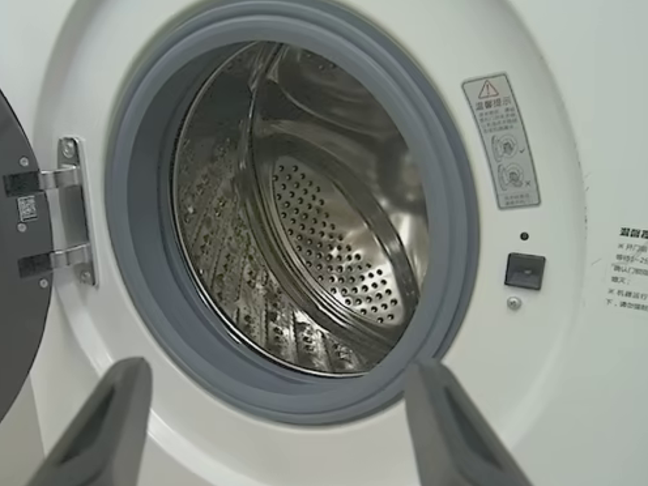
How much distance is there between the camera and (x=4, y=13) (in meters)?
0.523

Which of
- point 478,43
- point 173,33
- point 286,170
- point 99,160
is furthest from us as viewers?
point 286,170

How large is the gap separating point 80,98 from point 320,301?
16.47 inches

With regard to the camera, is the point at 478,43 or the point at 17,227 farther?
the point at 17,227

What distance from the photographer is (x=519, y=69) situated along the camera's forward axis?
374mm

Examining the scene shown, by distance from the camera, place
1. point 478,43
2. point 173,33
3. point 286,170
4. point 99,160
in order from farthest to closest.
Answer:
point 286,170, point 99,160, point 173,33, point 478,43

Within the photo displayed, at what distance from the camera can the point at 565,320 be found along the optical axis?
0.396m

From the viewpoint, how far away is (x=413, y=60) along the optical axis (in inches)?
15.95

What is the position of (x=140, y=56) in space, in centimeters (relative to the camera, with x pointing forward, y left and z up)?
(49.0, 14.2, 14.4)

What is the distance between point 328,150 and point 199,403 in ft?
1.194

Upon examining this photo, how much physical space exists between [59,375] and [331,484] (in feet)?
0.978

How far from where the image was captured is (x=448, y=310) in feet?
1.410

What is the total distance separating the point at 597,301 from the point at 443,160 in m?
0.120

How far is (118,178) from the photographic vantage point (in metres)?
0.534

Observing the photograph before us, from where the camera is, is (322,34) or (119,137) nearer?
(322,34)

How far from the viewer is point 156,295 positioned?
559mm

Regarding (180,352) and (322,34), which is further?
(180,352)

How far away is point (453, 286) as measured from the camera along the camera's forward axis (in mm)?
424

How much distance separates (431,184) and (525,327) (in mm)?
106

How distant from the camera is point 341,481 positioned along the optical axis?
0.509 m

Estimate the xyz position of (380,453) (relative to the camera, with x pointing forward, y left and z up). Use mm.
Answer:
(487, -42, -159)

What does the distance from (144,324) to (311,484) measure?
0.202 m

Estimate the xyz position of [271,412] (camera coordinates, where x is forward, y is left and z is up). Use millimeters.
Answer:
(525, 44, -139)
